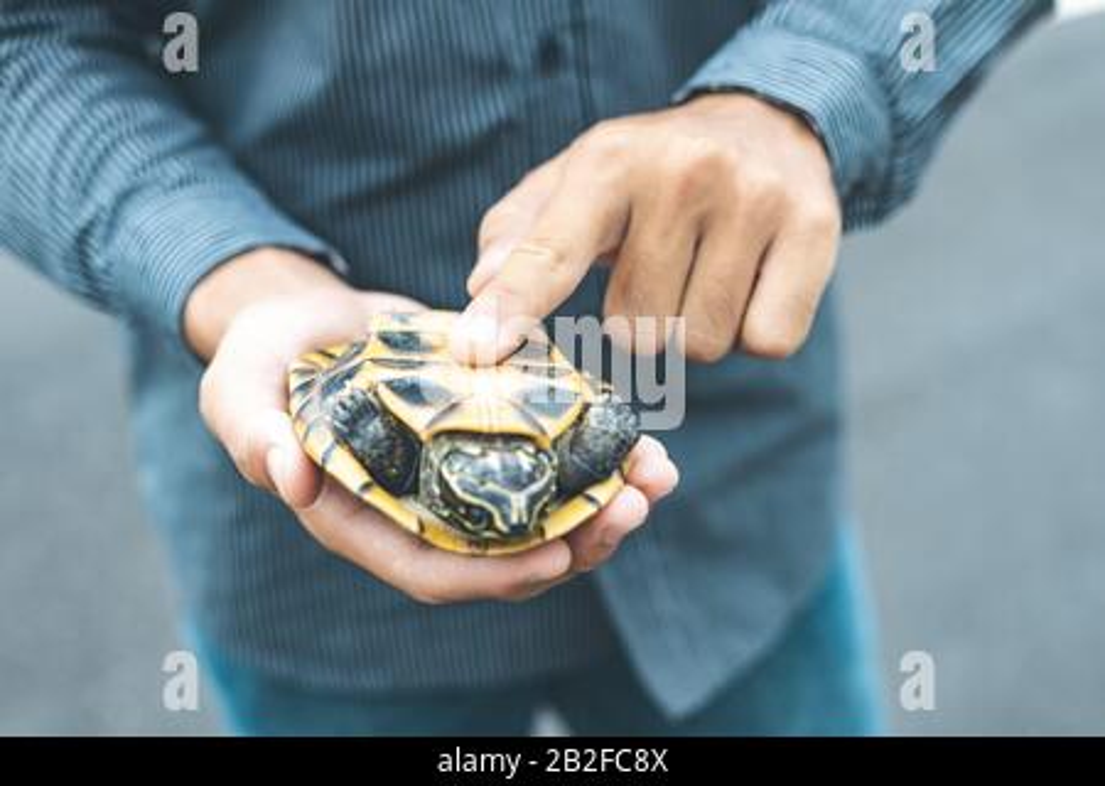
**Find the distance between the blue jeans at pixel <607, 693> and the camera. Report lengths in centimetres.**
Depth: 88.2 cm.

